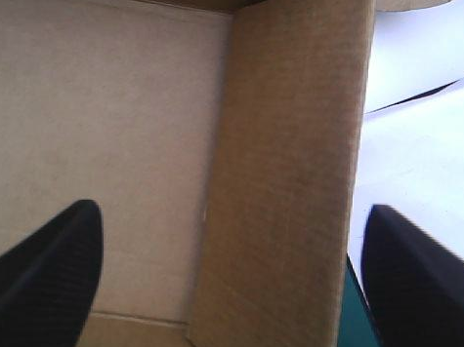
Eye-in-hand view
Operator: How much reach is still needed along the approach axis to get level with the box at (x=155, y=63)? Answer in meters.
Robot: 0.161 meters.
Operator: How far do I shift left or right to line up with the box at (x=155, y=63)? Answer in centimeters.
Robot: 4.2 centimeters to the left.
